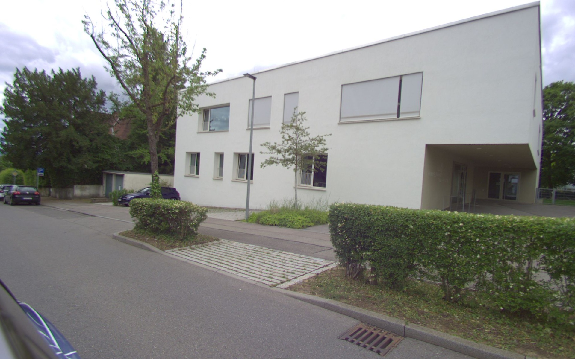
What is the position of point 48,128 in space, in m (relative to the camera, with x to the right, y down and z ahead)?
(-20.22, -4.17, 25.76)

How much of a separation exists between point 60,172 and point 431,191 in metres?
32.7

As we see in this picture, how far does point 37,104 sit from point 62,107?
306 cm

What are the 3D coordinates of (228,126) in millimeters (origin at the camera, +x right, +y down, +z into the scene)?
(-3770, -3456, 20630)

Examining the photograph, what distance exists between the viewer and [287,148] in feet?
45.6

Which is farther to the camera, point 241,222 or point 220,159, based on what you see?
point 220,159

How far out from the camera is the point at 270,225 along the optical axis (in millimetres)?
11201

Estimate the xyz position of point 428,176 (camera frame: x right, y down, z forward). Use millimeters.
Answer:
(6169, -92, 12714)

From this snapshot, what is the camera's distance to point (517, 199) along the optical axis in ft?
82.4

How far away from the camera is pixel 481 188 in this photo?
87.9 ft

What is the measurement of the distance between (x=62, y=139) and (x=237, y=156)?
17006 mm

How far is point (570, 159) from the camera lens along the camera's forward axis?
114 ft

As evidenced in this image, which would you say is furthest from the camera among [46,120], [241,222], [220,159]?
[46,120]

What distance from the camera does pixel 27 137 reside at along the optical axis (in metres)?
24.2

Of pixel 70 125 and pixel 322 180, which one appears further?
pixel 70 125

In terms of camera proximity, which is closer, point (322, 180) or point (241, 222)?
point (241, 222)

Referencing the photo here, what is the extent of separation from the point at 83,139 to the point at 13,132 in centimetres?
542

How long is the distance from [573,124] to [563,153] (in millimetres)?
3622

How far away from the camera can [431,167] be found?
12989 mm

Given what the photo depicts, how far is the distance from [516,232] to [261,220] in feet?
30.2

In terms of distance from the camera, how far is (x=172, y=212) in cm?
736

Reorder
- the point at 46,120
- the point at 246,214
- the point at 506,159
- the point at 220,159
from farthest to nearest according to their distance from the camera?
the point at 46,120, the point at 220,159, the point at 506,159, the point at 246,214

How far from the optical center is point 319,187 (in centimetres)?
1600
